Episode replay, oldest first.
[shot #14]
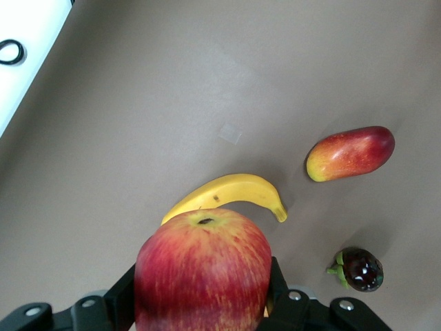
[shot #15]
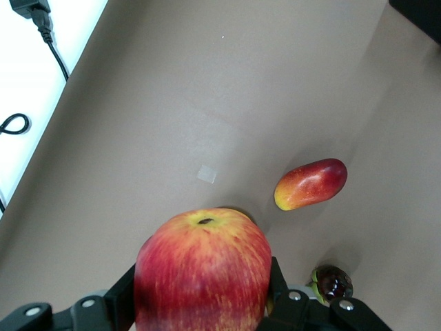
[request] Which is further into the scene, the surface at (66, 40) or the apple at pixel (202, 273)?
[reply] surface at (66, 40)
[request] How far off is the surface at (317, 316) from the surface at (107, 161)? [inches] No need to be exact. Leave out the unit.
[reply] 17
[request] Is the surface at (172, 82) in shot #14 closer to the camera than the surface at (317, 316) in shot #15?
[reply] nope
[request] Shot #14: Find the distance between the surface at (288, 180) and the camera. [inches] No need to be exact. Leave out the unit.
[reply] 16
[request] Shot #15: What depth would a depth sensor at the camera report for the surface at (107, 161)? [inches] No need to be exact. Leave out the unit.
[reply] 18
